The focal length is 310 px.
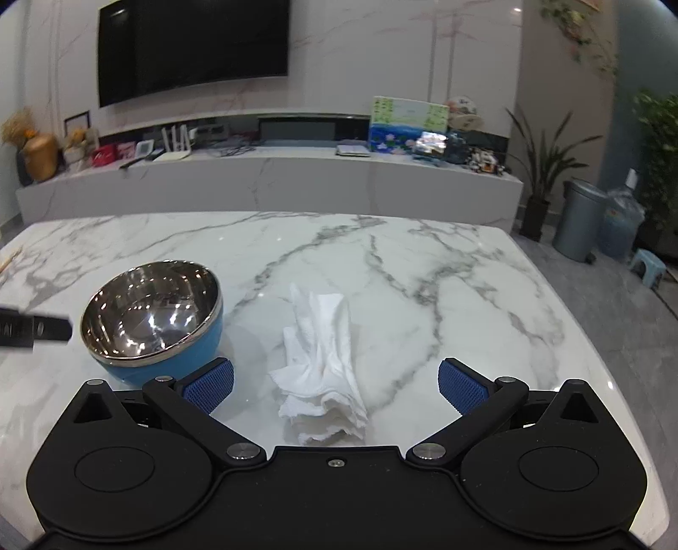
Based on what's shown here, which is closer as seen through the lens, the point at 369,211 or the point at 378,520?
the point at 378,520

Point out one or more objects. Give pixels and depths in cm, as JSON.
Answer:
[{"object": "long marble console", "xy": [271, 186], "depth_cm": 142.3}, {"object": "plant", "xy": [543, 178], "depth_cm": 132.5}, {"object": "crumpled white paper towel", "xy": [324, 360], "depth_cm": 25.7}, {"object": "bin", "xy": [579, 220], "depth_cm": 123.2}]

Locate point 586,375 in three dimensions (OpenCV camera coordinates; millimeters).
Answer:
(271, 99, 256)

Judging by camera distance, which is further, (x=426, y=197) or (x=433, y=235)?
(x=426, y=197)

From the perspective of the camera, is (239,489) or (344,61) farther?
(344,61)

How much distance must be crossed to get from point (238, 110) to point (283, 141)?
0.993 feet

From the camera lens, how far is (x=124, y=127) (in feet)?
4.775

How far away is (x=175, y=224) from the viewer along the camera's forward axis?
19.93 inches

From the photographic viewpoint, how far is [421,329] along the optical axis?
31.6 centimetres

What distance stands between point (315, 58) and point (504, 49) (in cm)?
99.2

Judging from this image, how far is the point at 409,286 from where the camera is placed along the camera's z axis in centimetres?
37.8

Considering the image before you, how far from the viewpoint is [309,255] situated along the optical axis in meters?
0.428

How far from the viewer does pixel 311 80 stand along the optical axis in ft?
4.383

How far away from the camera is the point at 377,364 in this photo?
0.277m

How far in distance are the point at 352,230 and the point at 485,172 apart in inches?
47.06

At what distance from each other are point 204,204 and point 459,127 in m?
1.334

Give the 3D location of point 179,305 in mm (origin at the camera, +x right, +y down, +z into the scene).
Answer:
(-140, 19, 259)

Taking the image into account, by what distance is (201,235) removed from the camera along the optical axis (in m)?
0.469
